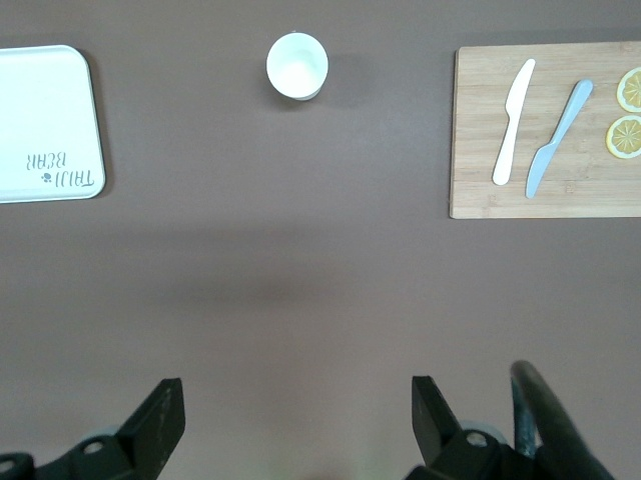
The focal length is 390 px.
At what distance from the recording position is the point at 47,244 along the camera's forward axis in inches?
24.26

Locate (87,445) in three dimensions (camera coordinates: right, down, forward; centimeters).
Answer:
(-6.3, 5.5, 10.3)

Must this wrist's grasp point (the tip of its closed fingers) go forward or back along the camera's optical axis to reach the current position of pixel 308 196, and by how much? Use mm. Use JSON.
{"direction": "forward", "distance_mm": 422}

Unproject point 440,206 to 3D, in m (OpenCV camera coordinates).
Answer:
(0.176, -0.053, 0.580)

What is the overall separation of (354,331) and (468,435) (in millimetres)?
522

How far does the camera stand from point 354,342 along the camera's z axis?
2.041ft

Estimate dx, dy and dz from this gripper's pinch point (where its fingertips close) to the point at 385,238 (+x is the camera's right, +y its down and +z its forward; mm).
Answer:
(106, -65, 428)

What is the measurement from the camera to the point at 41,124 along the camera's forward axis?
582 mm

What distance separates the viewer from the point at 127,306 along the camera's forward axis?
24.73 inches

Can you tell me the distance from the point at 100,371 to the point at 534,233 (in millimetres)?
736

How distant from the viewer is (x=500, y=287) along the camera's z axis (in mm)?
597

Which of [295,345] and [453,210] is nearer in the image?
[453,210]

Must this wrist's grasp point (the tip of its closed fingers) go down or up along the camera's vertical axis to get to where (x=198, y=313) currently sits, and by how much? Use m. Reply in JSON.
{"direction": "down", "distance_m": 0.057}

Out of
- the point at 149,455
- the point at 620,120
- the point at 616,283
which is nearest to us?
the point at 149,455

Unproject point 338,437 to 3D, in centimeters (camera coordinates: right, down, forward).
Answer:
(2.6, 33.2, 65.3)

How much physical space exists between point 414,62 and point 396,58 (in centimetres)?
2.6

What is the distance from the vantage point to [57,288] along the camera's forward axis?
0.628 metres

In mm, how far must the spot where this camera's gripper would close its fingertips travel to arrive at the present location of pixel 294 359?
488

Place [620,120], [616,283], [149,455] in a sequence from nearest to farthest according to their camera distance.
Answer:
[149,455]
[620,120]
[616,283]

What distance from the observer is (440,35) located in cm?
54.0

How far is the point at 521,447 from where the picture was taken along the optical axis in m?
0.108

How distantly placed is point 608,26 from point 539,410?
0.637 meters

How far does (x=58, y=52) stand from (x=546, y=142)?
716mm

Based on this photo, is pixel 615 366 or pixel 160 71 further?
pixel 615 366

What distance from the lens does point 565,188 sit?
0.555 m

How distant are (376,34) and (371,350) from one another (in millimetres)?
475

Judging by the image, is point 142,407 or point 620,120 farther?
point 620,120
